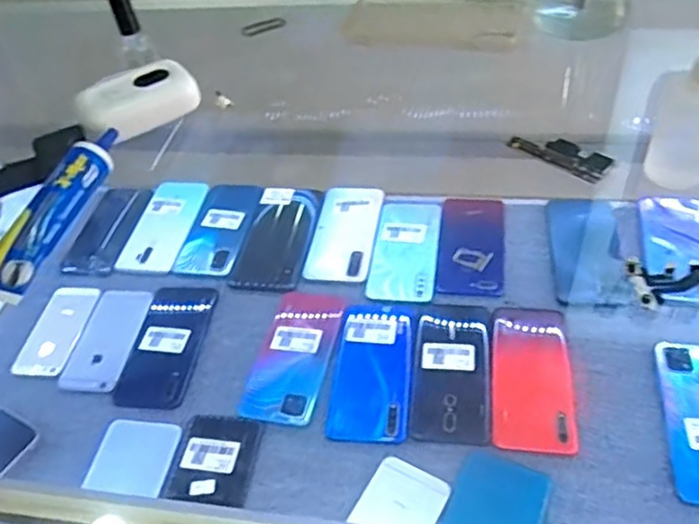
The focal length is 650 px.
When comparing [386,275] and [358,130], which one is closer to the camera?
[386,275]

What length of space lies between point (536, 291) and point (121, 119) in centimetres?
44.7

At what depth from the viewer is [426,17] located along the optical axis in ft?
1.86

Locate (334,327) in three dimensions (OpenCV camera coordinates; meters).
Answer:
(-0.016, 0.069, 0.682)

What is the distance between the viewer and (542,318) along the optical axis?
0.67 metres

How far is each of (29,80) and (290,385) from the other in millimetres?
677

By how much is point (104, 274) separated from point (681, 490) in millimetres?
645

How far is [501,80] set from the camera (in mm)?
1154

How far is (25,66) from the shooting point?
3.171 feet

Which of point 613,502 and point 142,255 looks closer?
point 613,502

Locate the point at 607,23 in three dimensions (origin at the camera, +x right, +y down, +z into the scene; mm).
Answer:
(205, -190, 521)

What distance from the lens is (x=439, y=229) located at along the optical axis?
2.516 ft

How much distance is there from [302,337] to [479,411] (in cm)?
19.3

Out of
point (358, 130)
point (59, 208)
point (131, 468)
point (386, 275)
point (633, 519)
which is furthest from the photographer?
point (358, 130)

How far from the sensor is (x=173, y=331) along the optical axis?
705 mm

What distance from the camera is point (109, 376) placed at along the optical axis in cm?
67.5

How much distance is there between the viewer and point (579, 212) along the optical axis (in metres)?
0.77

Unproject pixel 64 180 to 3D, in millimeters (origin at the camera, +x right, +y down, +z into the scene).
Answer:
(-187, -53, 429)

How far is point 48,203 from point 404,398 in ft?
1.17

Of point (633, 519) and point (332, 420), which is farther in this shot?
point (332, 420)

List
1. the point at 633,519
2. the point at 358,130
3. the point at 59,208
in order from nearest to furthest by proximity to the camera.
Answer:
the point at 59,208 → the point at 633,519 → the point at 358,130

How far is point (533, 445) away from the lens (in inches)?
22.66

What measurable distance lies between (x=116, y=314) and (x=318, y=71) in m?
0.59
